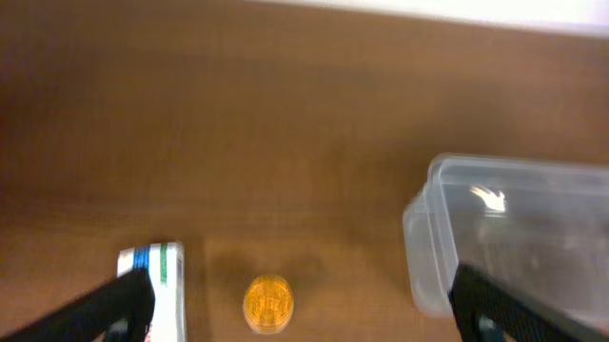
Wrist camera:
Q: i need the depth for pixel (445, 106)
Round it.
A: About 0.45 m.
Q: distance from camera to pixel (66, 237)? Round it.
A: Somewhere near 0.30 m.
Q: Which is nearer to us in this shot, pixel (566, 212) or pixel (234, 24)?
A: Pixel (566, 212) is the nearer one.
Q: How much distance separates the camera from pixel (113, 87)? Round it.
A: Roughly 0.40 m.
Q: Let me know the depth of pixel (491, 305). Round it.
A: Maybe 0.08 m.
Q: Find the depth of pixel (566, 69). Round it.
A: Close to 0.52 m.
Q: How much distance lies between pixel (445, 106) and pixel (66, 237), point to point? Round it.
A: It comes to 0.49 m.
